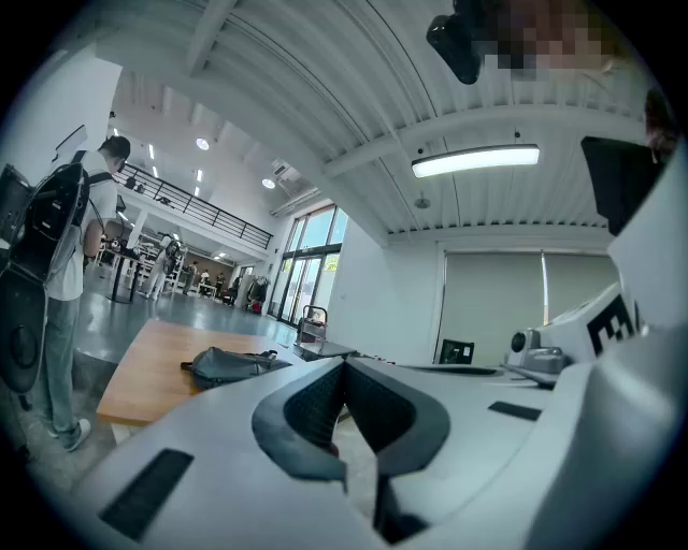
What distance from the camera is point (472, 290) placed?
223.0cm

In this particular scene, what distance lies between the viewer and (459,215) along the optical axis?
211.5 cm

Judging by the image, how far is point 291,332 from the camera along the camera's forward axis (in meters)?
4.220

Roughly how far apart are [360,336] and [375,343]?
1.153 ft

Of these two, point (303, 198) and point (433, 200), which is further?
point (303, 198)

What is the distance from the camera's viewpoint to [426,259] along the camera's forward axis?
274.9cm

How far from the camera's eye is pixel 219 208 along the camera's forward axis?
16.671 ft

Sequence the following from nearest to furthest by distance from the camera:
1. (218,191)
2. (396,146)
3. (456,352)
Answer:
(396,146) < (456,352) < (218,191)

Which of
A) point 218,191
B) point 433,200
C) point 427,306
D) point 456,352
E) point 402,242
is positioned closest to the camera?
point 456,352

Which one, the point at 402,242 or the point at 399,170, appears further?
the point at 402,242

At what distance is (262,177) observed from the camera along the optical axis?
5742 millimetres

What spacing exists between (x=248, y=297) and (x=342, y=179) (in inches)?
226.34

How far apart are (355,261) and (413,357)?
7.687 feet

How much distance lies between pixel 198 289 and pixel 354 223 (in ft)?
24.017

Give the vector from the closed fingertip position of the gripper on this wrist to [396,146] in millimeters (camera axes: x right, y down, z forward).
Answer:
(500, -1281, 1138)

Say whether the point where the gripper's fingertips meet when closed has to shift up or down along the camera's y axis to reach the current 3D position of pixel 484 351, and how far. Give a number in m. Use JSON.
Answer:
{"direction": "down", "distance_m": 1.095}

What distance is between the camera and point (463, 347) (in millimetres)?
1561

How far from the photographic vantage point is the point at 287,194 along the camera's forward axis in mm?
6672

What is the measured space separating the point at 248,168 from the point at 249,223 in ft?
7.615

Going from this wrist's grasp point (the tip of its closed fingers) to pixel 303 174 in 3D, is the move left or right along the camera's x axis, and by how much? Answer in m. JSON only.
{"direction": "left", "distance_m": 0.486}

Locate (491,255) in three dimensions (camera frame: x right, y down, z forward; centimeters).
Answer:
(253.5, -35.7, 216.0)

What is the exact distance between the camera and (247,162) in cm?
500.3

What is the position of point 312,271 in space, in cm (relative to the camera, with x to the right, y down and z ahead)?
(-95.3, -15.4, 507.0)

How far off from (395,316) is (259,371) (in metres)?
2.535

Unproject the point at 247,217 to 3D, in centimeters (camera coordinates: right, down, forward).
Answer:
(-395.4, -246.0, 600.1)

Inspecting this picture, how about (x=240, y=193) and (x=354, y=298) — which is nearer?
(x=354, y=298)

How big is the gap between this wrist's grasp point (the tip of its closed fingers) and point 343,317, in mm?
3460
